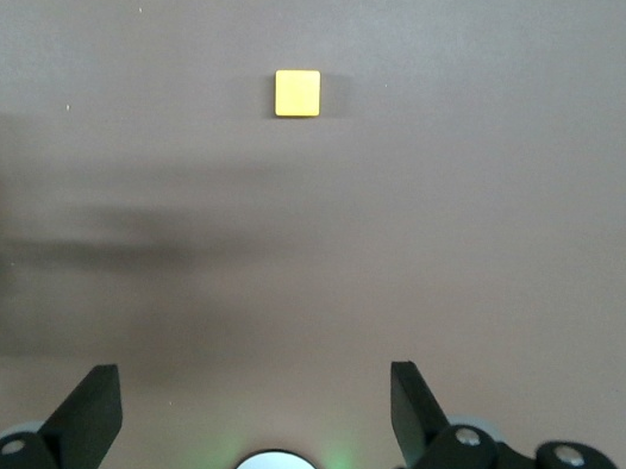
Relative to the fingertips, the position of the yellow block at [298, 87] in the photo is higher.
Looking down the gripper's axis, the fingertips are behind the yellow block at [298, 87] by 38.5 cm.
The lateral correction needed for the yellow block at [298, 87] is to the right.
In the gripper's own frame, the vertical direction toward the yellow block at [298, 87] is up.
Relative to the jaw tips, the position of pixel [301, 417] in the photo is lower.
